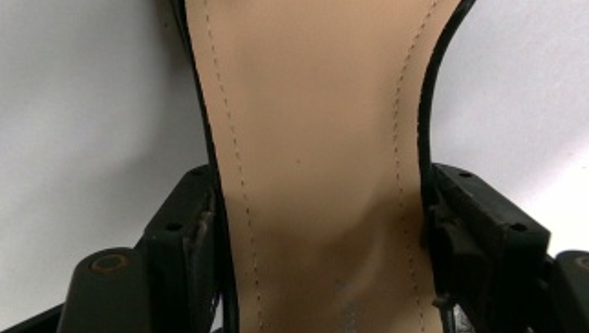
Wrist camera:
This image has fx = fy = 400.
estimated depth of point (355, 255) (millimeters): 81
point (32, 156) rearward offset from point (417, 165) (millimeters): 26
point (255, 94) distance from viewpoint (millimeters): 79
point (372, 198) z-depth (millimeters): 82
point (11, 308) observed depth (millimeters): 120
